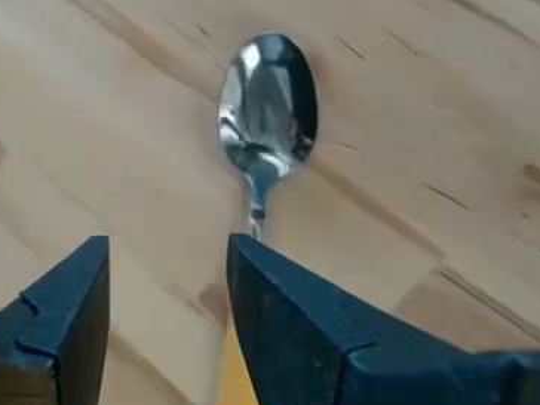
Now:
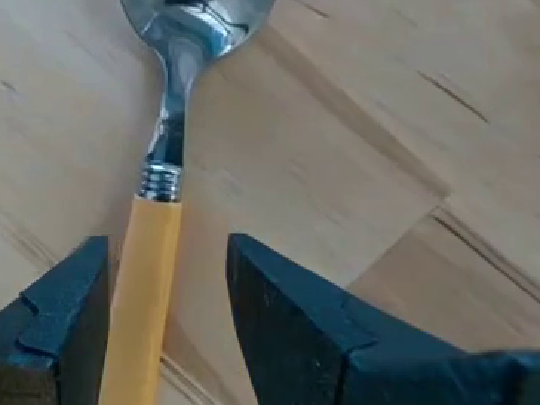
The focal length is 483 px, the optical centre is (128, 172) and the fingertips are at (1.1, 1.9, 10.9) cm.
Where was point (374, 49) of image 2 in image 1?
[387, 168]
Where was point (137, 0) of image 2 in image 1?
[231, 144]
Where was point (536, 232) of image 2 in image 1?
[513, 281]
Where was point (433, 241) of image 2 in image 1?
[439, 287]
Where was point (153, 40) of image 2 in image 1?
[243, 167]
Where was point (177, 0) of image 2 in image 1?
[254, 142]
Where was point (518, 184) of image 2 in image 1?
[496, 250]
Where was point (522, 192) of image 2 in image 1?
[500, 255]
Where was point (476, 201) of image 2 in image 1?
[468, 261]
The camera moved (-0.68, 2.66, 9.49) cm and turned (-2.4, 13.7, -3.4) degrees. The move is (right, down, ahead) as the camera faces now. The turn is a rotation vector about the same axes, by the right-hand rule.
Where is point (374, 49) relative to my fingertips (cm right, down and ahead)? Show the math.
In image 1: (387, 168)
Lens distortion: small
Corrected for the turn = (387, 168) rotated by (2.4, -13.7, 3.4) degrees = (253, 160)
Disparity in x = 253 − 374 = -121 px
Pixels from centre = 253 − 128 = 125 px
Depth = (focal length × move right − pixels from centre × move ahead) / disparity = (483 × (-0.68) − 125 × 9.49) / (-121) = (-328.44 − 1186.25) / (-121) = -1514.69 / (-121) = 12.5 cm
Right of the camera = (x − centre x) × depth / focal length = (374 − 128) × 12.5 / 483 = 6.4 cm
Down from the camera = (y − centre y) × depth / focal length = (49 − 172) × 12.5 / 483 = -3.2 cm
From the fingertips = (right, down, depth) − fingertips = (6.4, -3.2, 12.5) − (1.1, 1.9, 10.9) = (5.3, -5.1, 1.6) cm
Between the fingers? no
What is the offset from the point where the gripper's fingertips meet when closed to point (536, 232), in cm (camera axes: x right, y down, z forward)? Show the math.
In image 1: (513, 281)
Lens distortion: small
Corrected for the turn = (513, 281) rotated by (2.4, -13.7, 3.4) degrees = (344, 263)
Disparity in x = 344 − 536 = -192 px
Pixels from centre = 344 − 128 = 216 px
Depth = (focal length × move right − pixels from centre × move ahead) / disparity = (483 × (-0.68) − 216 × 9.49) / (-192) = (-328.44 − 2049.84) / (-192) = -2378.28 / (-192) = 12.4 cm
Right of the camera = (x − centre x) × depth / focal length = (536 − 128) × 12.4 / 483 = 10.5 cm
Down from the camera = (y − centre y) × depth / focal length = (232 − 172) × 12.4 / 483 = 1.5 cm
From the fingertips = (right, down, depth) − fingertips = (10.5, 1.5, 12.4) − (1.1, 1.9, 10.9) = (9.4, -0.4, 1.5) cm
Between the fingers? no
